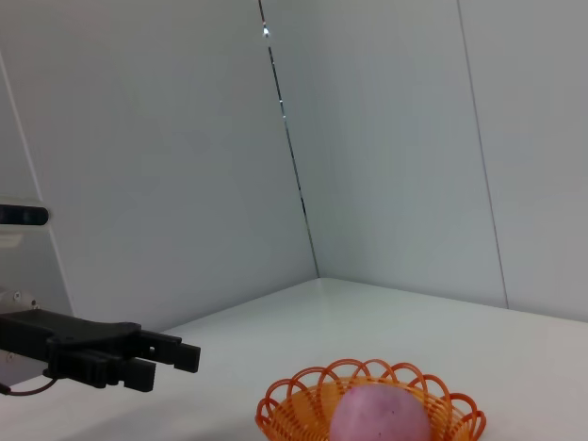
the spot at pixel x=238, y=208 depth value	931 mm
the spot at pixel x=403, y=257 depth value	800 mm
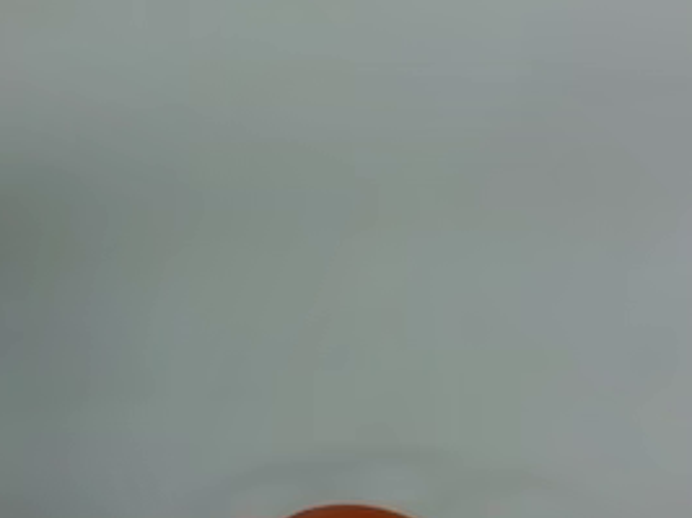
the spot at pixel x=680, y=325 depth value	384 mm
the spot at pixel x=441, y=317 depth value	377 mm
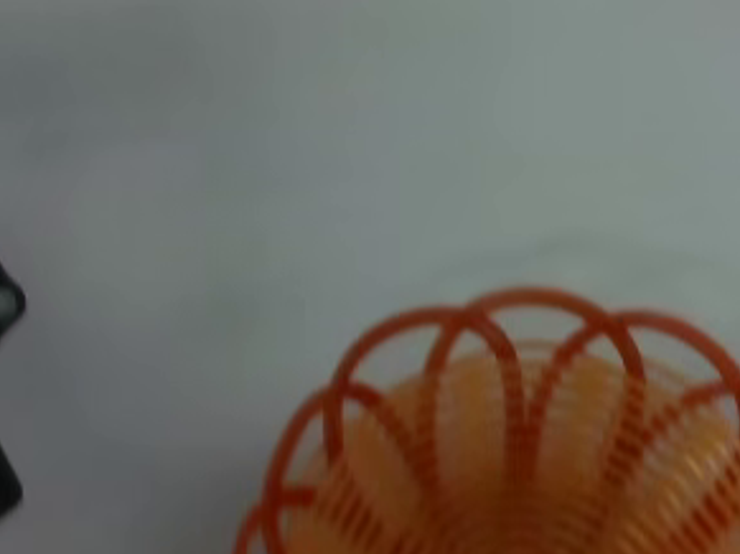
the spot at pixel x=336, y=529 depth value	310 mm
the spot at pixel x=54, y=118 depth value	398 mm
